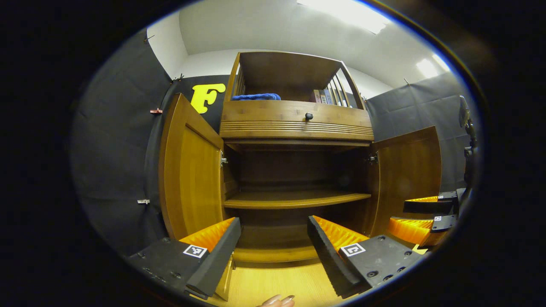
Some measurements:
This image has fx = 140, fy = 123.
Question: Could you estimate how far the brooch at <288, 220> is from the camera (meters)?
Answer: Not in frame.

